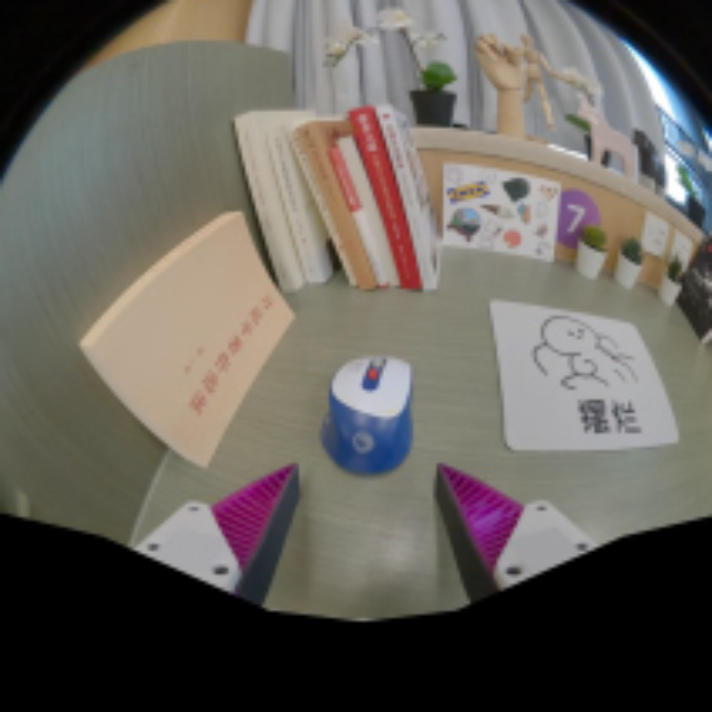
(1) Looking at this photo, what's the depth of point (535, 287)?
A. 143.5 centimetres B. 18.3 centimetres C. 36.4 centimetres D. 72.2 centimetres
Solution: C. 36.4 centimetres
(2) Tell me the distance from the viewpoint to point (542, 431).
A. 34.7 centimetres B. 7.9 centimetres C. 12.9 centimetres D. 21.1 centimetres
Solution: D. 21.1 centimetres
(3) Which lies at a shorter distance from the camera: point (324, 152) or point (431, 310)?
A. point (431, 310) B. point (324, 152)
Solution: B. point (324, 152)
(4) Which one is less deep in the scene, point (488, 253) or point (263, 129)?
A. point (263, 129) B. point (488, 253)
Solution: A. point (263, 129)
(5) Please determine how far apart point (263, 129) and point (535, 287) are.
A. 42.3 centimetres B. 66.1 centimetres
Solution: A. 42.3 centimetres
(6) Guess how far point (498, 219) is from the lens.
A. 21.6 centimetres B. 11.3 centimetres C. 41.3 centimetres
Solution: C. 41.3 centimetres
